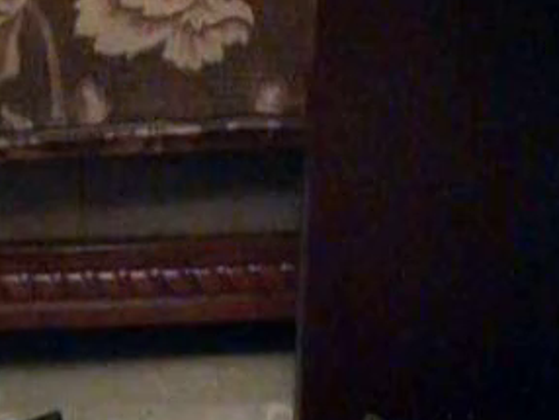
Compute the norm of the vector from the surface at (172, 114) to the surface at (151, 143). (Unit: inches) About 1.3 inches.
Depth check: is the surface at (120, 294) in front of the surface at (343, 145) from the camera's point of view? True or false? False.
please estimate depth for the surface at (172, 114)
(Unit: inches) About 25.7 inches.
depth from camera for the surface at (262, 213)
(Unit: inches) About 31.5 inches.
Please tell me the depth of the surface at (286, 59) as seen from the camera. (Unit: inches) About 26.5 inches.
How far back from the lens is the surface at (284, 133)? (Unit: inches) About 27.2 inches.
